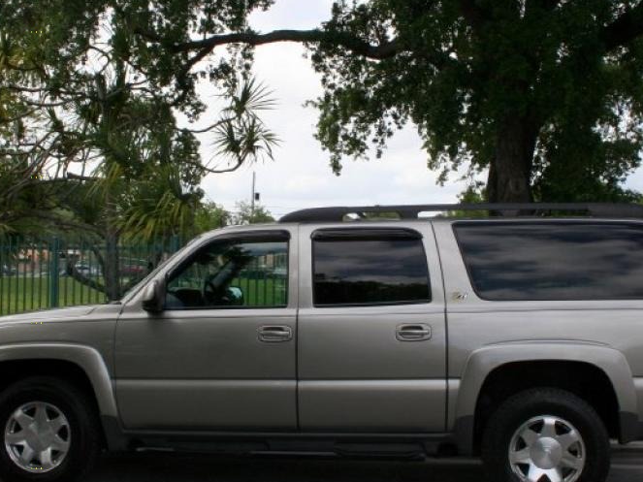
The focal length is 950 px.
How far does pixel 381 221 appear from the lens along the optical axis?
262 inches

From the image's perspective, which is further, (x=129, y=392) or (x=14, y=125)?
(x=14, y=125)

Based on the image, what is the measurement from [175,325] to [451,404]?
1949mm

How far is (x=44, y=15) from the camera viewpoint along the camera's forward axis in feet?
50.4

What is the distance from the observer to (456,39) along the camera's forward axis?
16.5 metres

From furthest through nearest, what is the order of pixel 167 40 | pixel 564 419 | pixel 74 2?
pixel 167 40 → pixel 74 2 → pixel 564 419

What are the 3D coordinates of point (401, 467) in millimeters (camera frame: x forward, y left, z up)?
(7840, -662, -1864)

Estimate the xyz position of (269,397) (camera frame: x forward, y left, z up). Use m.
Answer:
(6.37, 0.35, -1.04)

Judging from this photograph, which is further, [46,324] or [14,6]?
[14,6]

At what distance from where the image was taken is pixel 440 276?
252 inches

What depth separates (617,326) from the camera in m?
6.15

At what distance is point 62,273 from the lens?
14.4 metres

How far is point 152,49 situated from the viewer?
56.1ft

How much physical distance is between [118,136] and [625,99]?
12961mm

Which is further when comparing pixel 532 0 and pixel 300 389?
pixel 532 0

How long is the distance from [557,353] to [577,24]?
10.00 meters

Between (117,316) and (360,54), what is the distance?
42.0 ft

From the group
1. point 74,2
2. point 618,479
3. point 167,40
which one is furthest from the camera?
point 167,40

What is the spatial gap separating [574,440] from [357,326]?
1578mm

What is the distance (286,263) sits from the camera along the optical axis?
6641 mm

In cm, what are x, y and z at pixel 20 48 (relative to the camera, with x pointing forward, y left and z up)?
(1502, 478, 307)

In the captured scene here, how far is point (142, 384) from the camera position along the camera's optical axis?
6529 millimetres

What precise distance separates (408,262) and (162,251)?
7860mm
